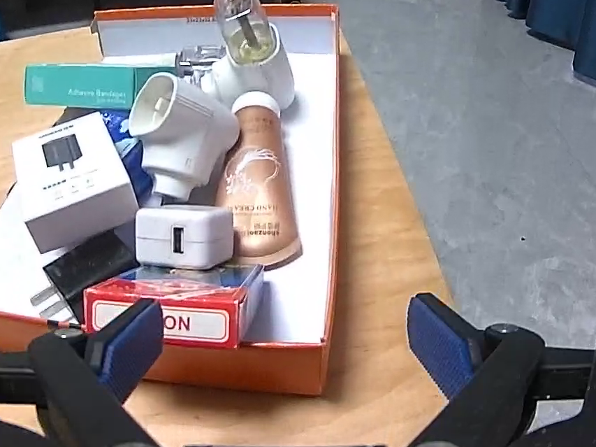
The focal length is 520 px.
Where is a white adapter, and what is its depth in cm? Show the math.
Position in the image: (182, 126)
Opposite edges: (148, 171), (204, 92)
Size in pixels = √((204 − 148)² + (171 − 92)²) = 97 px
Physical size ≈ 5.6 cm
Distance = focal length × physical size ÷ size in pixels = 520 × 5.6 ÷ 97 = 30.0 cm
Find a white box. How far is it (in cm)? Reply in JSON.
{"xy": [73, 183], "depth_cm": 25.3}
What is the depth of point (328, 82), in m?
0.427
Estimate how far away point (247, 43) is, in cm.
34.9
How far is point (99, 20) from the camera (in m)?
0.467
